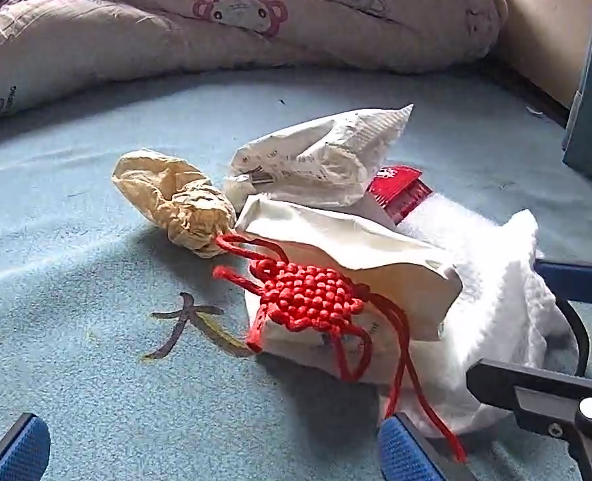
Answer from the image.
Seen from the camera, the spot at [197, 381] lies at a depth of 139 mm.
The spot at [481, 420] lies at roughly 131 mm from the camera.
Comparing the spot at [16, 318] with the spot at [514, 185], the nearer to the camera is the spot at [16, 318].
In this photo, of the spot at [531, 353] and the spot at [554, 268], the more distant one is the spot at [554, 268].
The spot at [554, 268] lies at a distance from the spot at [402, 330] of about 87 mm.
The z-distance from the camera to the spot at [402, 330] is 136 mm.
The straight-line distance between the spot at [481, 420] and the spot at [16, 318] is 196 mm.
